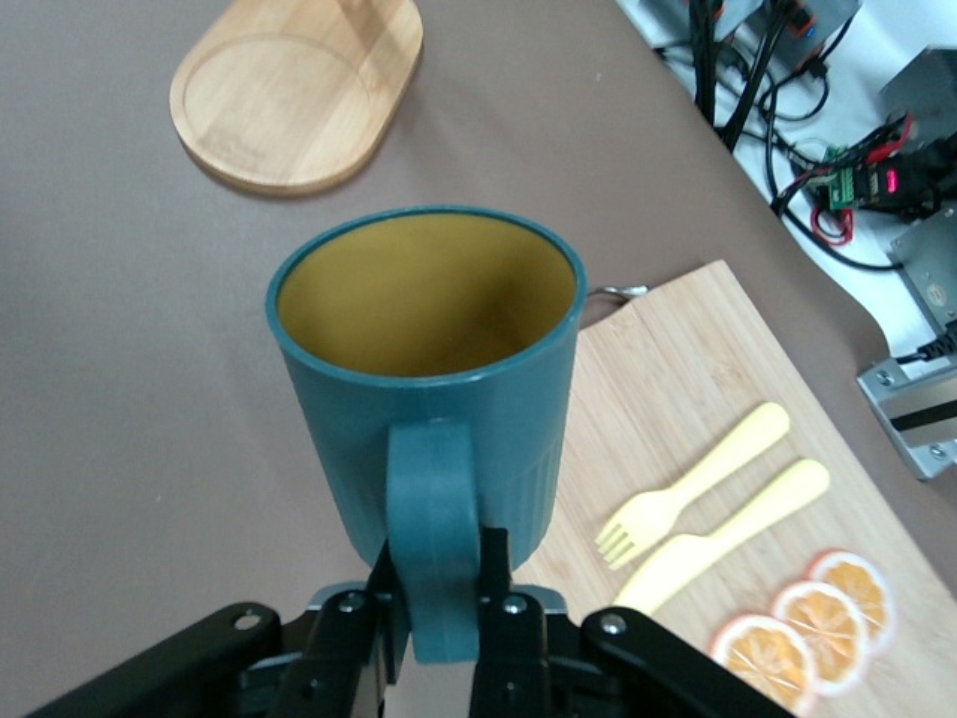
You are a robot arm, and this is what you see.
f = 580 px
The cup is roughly 67 mm across.
